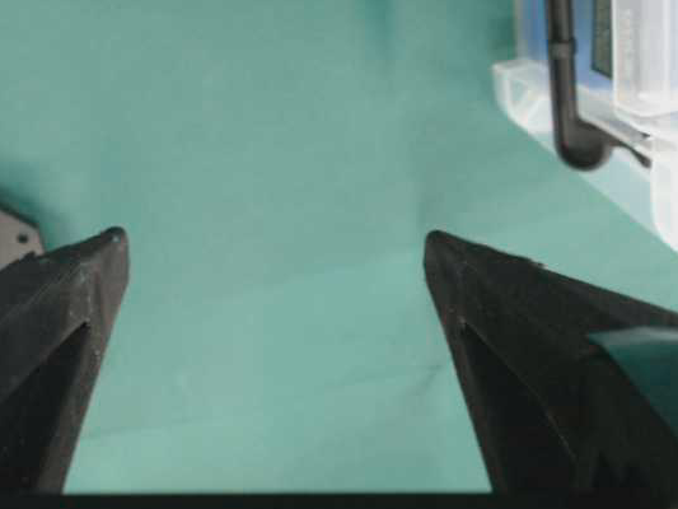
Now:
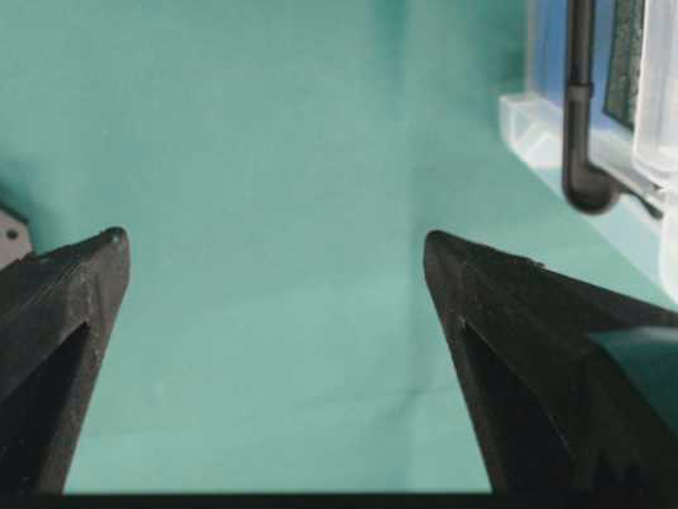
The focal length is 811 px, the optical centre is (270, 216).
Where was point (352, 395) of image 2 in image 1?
[373, 376]
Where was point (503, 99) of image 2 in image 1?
[495, 67]
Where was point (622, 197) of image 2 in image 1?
[614, 150]
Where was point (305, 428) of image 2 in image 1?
[329, 412]
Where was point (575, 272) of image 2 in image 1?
[586, 237]
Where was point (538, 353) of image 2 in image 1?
on the gripper
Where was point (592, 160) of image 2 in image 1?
[582, 117]
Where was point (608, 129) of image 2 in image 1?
[598, 84]
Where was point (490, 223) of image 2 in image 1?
[495, 193]
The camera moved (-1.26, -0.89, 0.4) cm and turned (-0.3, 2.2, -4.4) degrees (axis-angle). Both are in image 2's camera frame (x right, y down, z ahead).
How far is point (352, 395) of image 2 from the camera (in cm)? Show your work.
Same point in image 1: (373, 376)
Lens distortion: small
With the camera's turn undone = (373, 376) rotated by (0.3, -2.2, 4.4) degrees = (329, 377)
Parallax in x = 329 - 352 = -23 px
Pixels from centre = 329 - 270 = 59 px
Depth = (focal length × move right - pixels from centre × move ahead) / parallax = (811 × (-1.26) - 59 × 0.4) / (-23) = (-1021.86 - 23.6) / (-23) = -1045.46 / (-23) = 45.5 cm
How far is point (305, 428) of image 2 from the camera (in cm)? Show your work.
Same point in image 1: (329, 412)
Lens distortion: small
With the camera's turn undone = (329, 412) rotated by (0.3, -2.2, 4.4) degrees = (283, 410)
Parallax in x = 283 - 305 = -22 px
Pixels from centre = 283 - 270 = 13 px
Depth = (focal length × move right - pixels from centre × move ahead) / parallax = (811 × (-1.26) - 13 × 0.4) / (-22) = (-1021.86 - 5.2) / (-22) = -1027.06 / (-22) = 46.7 cm
